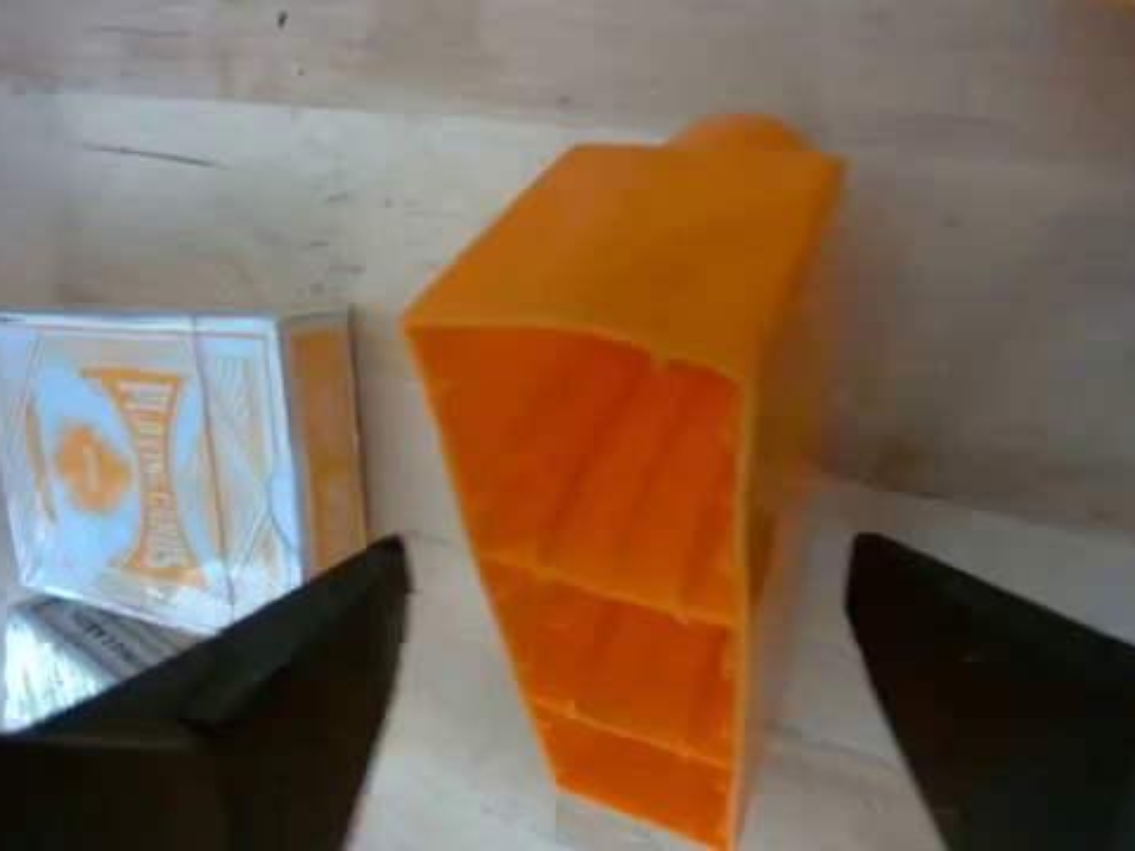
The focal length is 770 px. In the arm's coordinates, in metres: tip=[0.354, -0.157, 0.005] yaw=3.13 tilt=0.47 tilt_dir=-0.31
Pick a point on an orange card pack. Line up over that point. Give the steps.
Orange card pack: pixel (154, 473)
Where the gripper would land: (632, 566)
Gap right in the picture ≈ -0.094 m
Gap up in the picture ≈ 0.005 m
Picture right, in the arm's axes = (cos(yaw), sin(yaw)) = (cos(3.13), sin(3.13)) = (-1.000, 0.012)
Picture up, in the arm's axes = (-sin(yaw), cos(yaw)) = (-0.012, -1.000)
Move = gap right × picture right + gap up × picture up = -0.094 × (-1.000, 0.012) + 0.005 × (-0.012, -1.000) = (0.094, -0.006) m
Target = tip + move = (0.354, -0.157) + (0.094, -0.006) = (0.448, -0.163) m
Length of the move = √(0.094² + (-0.006)²) = 0.094 m
Lined up already (within 0.02 m)? 0.094 ≥ 0.02, so no
